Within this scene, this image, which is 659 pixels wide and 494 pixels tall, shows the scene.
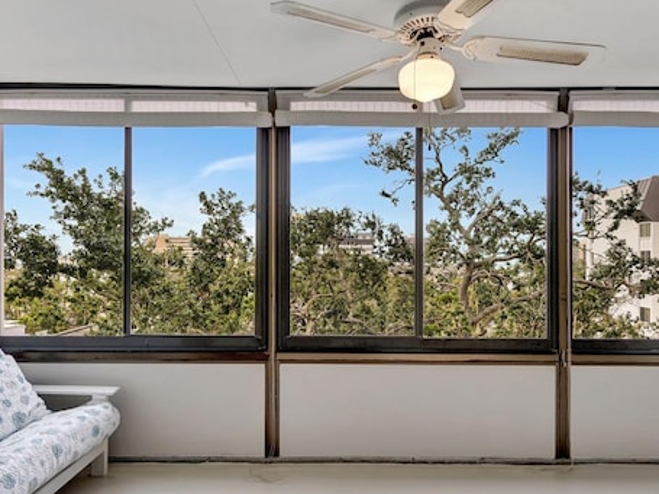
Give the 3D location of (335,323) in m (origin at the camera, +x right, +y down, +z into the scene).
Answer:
(0.04, 0.50, 3.16)

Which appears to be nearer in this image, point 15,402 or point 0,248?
point 15,402

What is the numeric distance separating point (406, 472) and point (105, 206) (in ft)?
8.26

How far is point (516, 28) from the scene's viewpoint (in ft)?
7.53

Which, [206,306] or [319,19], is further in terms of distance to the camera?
[206,306]

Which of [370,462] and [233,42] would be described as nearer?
[233,42]

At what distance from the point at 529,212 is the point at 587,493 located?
1658 mm

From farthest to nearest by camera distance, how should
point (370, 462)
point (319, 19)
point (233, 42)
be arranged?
point (370, 462) → point (233, 42) → point (319, 19)

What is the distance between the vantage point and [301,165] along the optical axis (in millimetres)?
3191

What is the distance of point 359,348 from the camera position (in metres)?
3.10

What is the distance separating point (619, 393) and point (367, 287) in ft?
5.56

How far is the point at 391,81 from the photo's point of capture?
304 cm

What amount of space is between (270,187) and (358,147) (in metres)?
0.63

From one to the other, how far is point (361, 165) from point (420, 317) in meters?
1.06

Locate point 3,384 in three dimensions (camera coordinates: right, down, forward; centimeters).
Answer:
(-172, 73, 258)

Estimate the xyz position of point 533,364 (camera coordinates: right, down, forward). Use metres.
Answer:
(1.28, 0.74, 3.01)

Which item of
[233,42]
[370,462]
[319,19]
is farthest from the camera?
[370,462]

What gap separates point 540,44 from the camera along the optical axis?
5.91 feet

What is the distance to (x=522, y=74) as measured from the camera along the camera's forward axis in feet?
9.39

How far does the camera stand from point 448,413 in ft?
9.84

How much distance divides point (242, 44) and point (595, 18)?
167cm

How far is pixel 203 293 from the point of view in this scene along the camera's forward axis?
3192 millimetres

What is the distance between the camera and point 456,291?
10.4 ft
